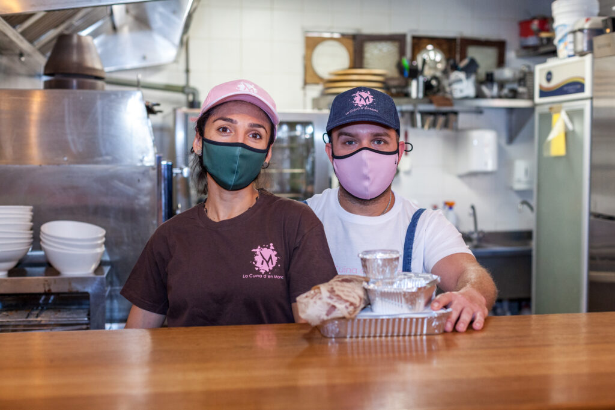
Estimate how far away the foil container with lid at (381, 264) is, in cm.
116.7
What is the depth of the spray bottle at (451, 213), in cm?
482.2
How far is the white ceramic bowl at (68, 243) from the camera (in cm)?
238.1
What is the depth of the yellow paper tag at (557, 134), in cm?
397.9
